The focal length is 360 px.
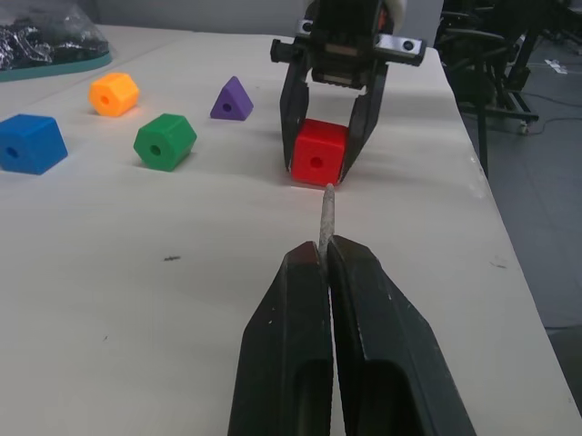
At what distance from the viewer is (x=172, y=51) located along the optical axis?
0.498 metres

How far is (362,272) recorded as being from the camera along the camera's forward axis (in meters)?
0.076

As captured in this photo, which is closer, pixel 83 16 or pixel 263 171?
pixel 263 171

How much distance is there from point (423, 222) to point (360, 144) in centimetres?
5.8

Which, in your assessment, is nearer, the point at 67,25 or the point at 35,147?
the point at 35,147

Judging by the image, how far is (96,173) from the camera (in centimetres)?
23.6

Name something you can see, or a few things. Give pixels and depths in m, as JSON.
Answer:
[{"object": "red block", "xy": [317, 154], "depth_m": 0.213}, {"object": "purple block", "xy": [231, 99], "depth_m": 0.295}]

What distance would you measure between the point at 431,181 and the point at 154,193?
0.584 ft

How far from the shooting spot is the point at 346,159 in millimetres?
214

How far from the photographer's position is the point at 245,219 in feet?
0.655

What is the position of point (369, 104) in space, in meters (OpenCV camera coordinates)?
(0.046, -0.066, 0.210)

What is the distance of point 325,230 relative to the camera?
0.115 meters

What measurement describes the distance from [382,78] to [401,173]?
64 mm

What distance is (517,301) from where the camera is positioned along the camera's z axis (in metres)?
0.158

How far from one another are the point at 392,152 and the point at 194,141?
0.474ft

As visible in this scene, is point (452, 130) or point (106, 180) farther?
point (452, 130)

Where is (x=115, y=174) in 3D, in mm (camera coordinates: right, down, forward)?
(-116, -28, 235)

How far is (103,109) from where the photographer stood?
30.6 cm
